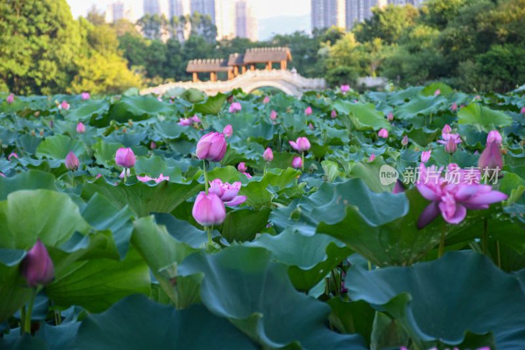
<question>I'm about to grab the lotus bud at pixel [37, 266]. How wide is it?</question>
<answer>Best guess: 7.7 cm.</answer>
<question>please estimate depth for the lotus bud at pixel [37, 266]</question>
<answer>About 174.5 cm from the camera.</answer>
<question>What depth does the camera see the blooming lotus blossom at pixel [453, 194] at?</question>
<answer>Around 175.5 cm.</answer>
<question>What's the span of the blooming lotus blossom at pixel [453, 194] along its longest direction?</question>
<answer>Around 19.9 cm, longest side.</answer>
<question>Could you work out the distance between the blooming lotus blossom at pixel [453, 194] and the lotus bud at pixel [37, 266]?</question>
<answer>About 99.7 cm apart.</answer>
